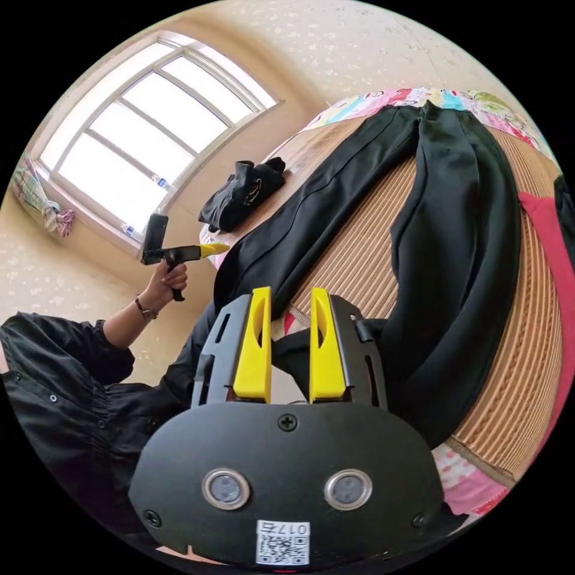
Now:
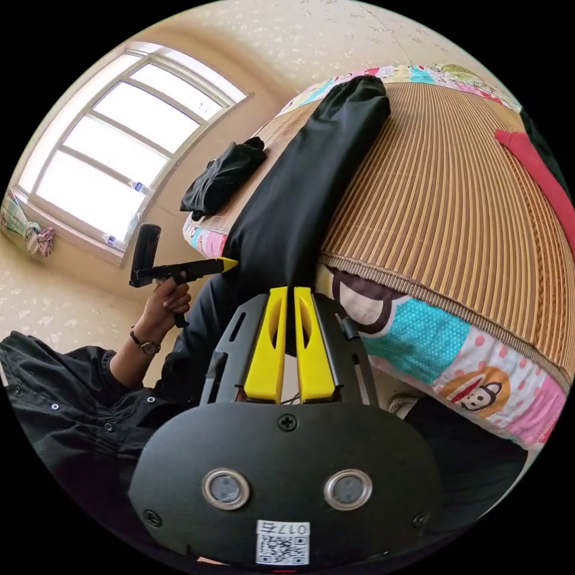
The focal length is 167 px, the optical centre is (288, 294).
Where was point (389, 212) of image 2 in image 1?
[377, 292]
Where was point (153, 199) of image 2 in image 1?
[175, 196]
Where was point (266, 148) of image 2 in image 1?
[286, 171]
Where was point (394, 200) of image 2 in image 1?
[386, 279]
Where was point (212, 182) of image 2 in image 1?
[230, 201]
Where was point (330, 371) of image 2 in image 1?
moved
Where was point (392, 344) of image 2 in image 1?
hidden
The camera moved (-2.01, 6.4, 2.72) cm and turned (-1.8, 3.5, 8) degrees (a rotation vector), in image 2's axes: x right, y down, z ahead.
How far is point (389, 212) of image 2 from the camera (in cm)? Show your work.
Match in image 1: (377, 292)
Lens distortion: too large to triangulate
Depth ≈ 14.0 cm
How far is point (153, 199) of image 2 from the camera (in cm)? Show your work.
Match in image 1: (175, 196)
Lens distortion: too large to triangulate
Depth ≈ 85.8 cm
